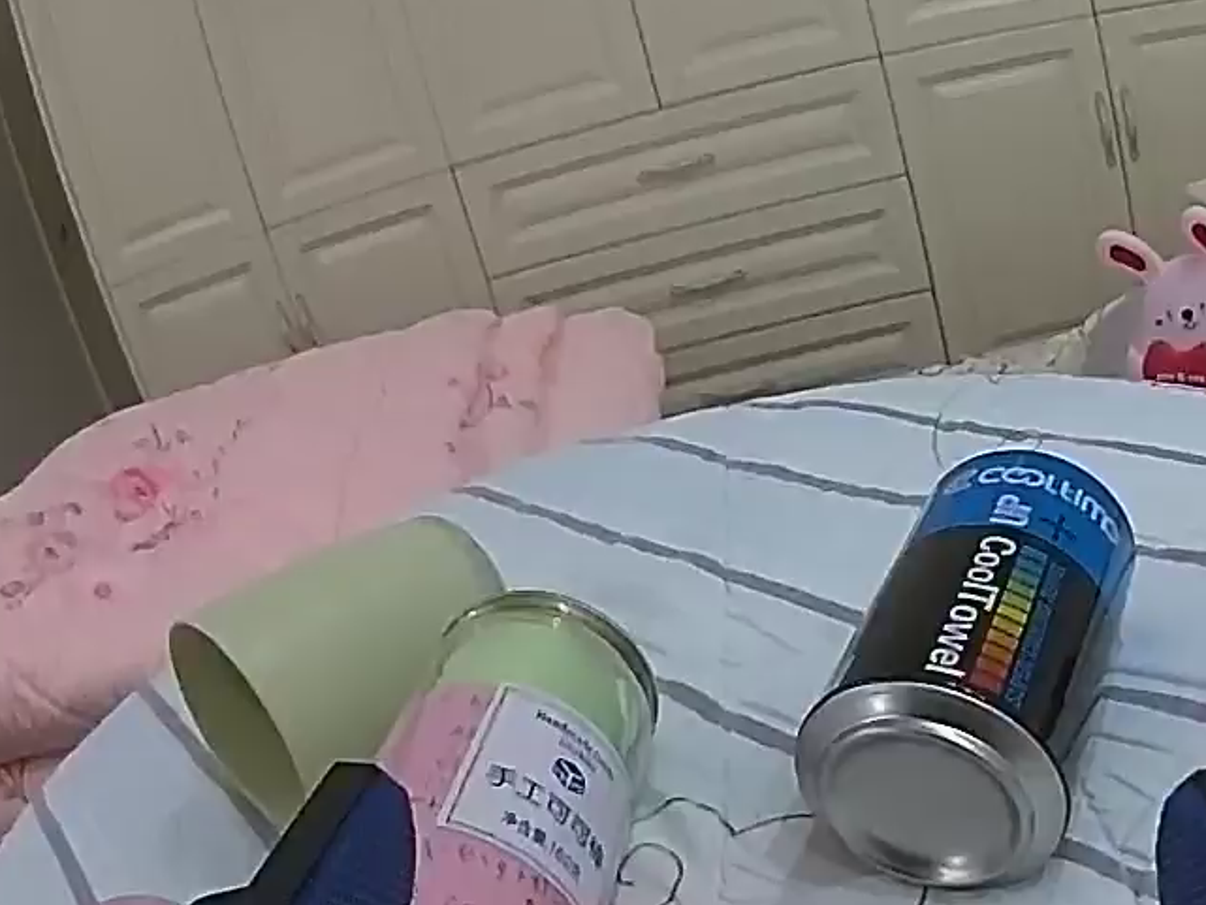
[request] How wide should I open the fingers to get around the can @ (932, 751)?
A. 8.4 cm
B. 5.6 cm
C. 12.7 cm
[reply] B.
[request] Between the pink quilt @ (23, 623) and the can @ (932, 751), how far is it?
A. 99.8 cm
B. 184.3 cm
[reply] A.
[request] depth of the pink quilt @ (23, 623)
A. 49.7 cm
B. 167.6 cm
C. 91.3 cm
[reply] C.
